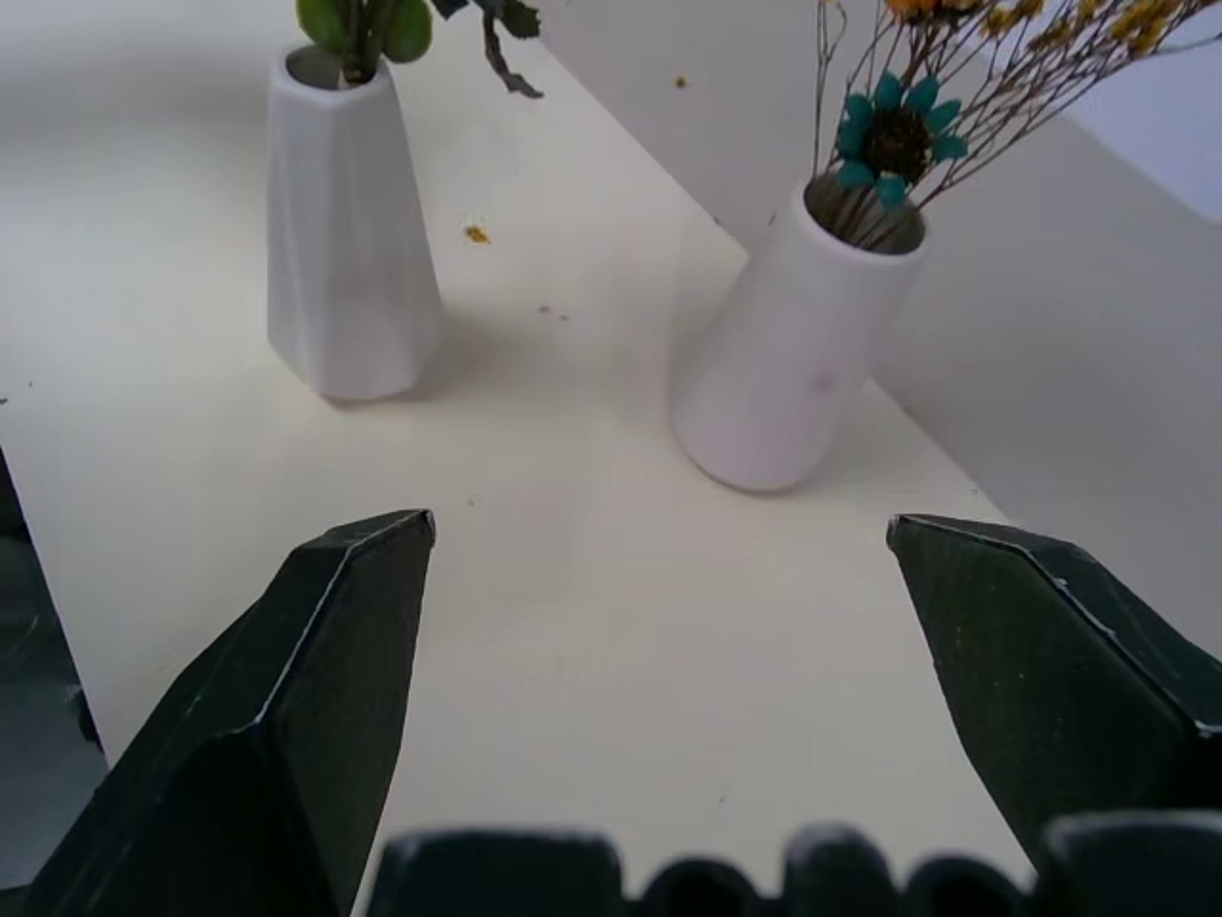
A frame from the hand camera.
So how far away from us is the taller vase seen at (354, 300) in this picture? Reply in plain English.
Close to 0.311m.
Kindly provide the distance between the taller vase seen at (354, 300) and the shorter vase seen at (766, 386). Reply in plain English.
roughly 0.175m
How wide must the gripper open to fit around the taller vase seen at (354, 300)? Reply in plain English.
Maybe 0.059m.
